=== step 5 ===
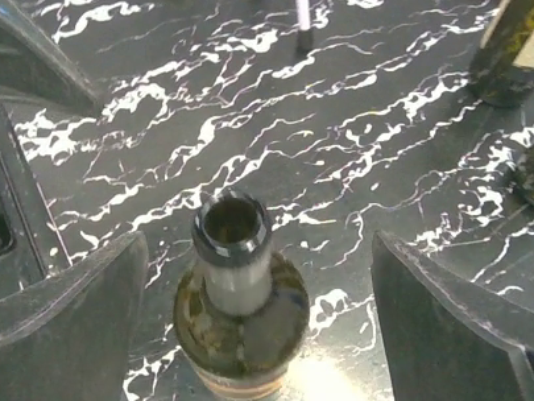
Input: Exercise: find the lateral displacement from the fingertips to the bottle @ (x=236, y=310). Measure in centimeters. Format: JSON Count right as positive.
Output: {"right_cm": -1.1}
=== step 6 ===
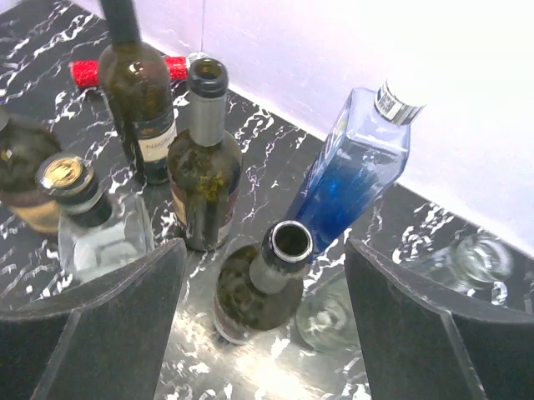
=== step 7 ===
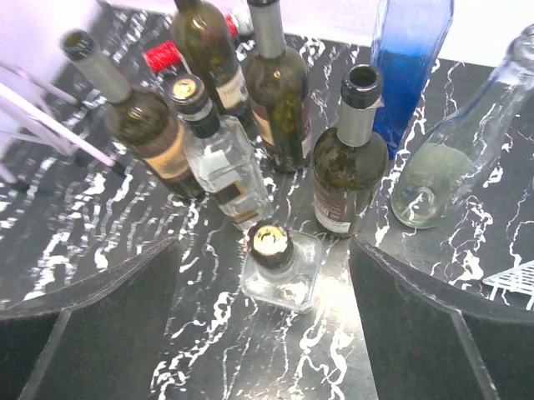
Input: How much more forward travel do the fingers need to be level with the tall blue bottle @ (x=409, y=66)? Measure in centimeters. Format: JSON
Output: {"answer_cm": 24.5}
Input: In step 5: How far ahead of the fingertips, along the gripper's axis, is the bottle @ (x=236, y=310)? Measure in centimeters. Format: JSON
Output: {"answer_cm": 2.6}
